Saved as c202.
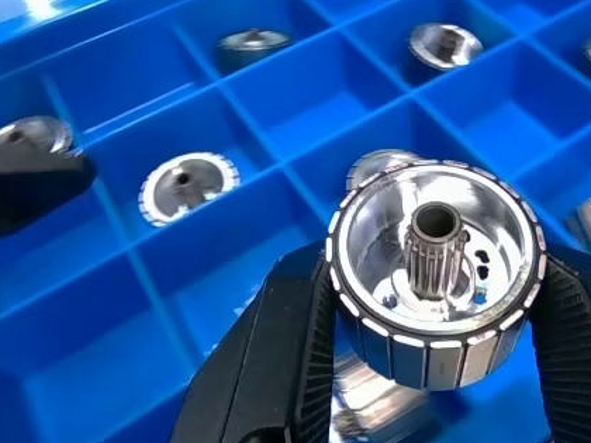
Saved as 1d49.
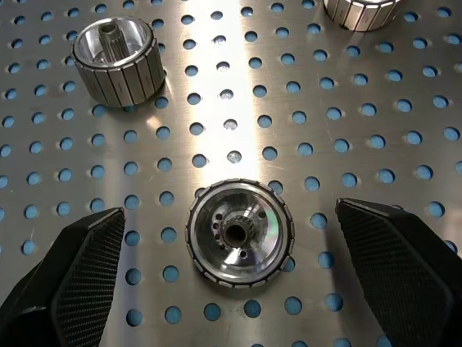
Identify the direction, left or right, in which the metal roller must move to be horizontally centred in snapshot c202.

Left.

